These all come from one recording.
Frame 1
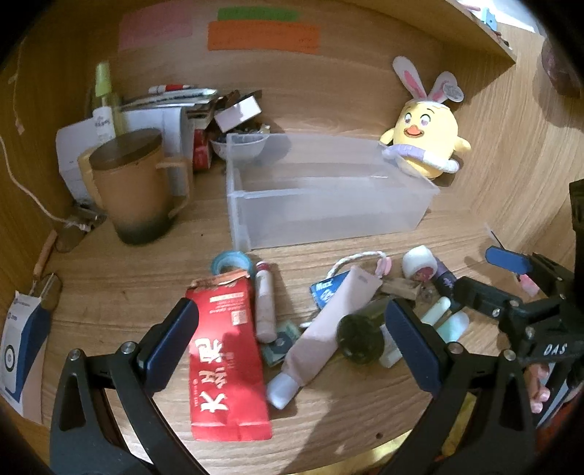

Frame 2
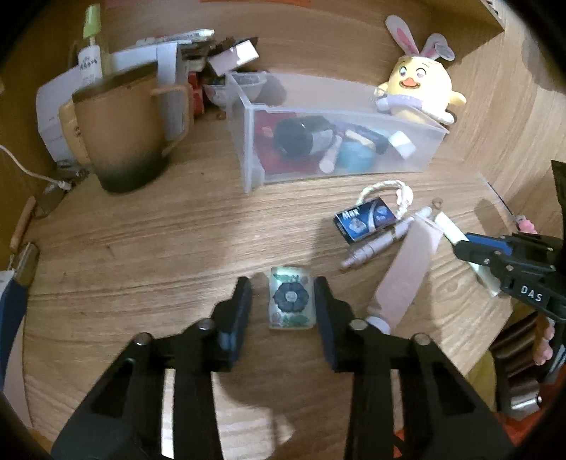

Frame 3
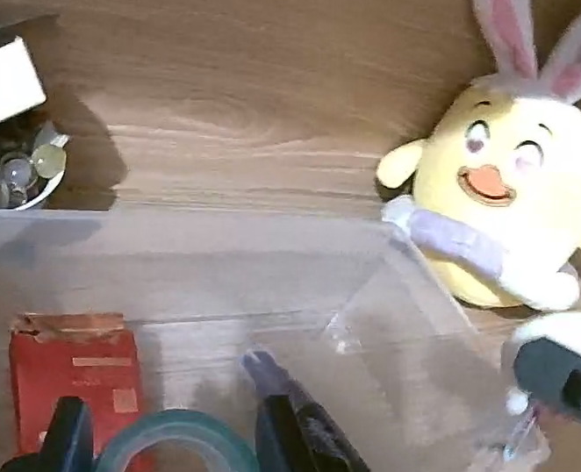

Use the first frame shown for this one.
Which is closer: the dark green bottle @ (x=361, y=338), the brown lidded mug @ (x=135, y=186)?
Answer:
The dark green bottle.
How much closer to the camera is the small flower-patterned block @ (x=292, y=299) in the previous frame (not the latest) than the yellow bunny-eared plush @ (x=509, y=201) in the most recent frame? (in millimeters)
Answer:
251 millimeters.
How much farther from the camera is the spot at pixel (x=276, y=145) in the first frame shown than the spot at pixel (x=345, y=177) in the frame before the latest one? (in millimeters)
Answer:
97 millimeters.
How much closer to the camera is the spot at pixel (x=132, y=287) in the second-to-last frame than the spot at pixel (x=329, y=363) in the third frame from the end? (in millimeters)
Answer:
40 millimeters.
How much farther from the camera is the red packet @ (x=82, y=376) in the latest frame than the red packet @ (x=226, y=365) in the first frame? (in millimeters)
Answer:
76 millimeters.
